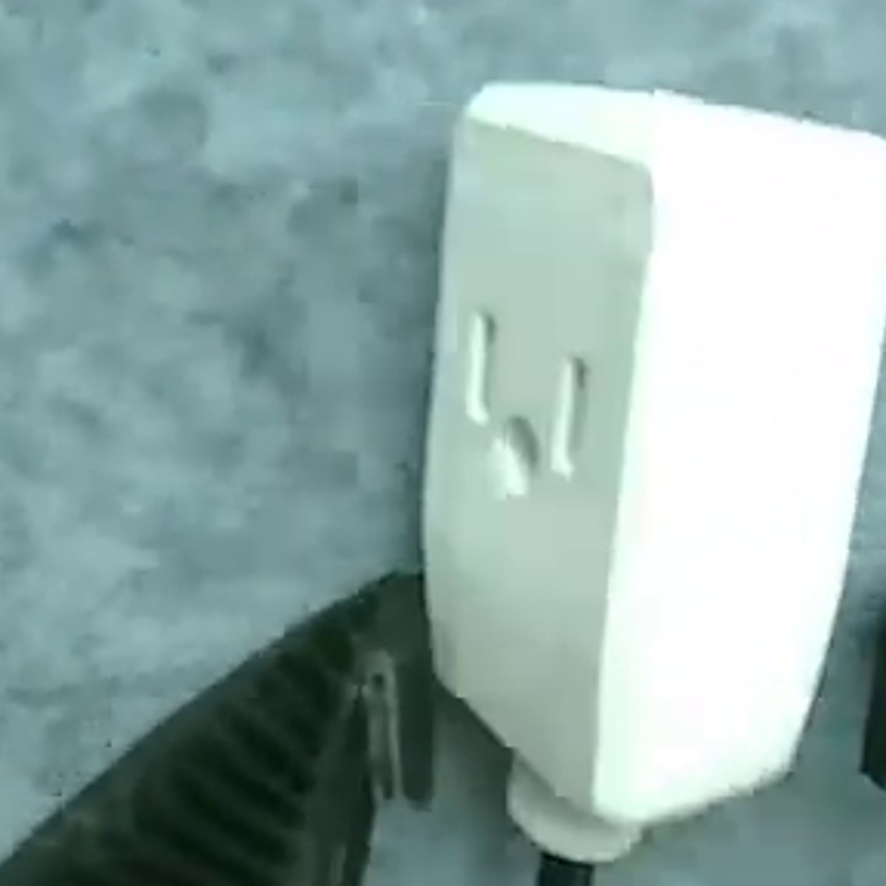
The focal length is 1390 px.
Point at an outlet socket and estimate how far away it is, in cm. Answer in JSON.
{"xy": [668, 402], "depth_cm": 9.5}
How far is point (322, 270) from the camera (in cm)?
11.5
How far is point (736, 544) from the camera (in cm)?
10.3
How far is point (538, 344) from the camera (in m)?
0.10
